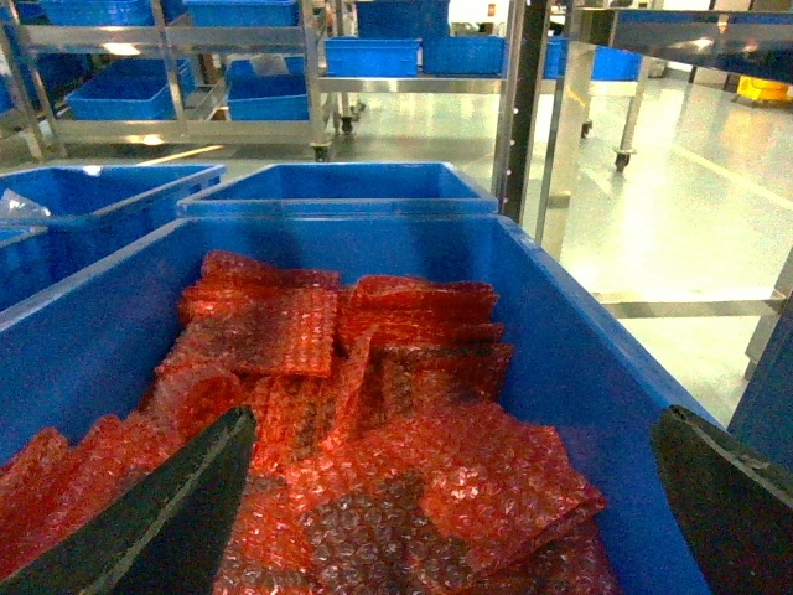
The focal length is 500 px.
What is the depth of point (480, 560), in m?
0.218
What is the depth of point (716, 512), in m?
0.082
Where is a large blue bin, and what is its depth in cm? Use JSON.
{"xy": [295, 189], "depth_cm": 94.4}
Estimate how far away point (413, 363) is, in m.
0.424
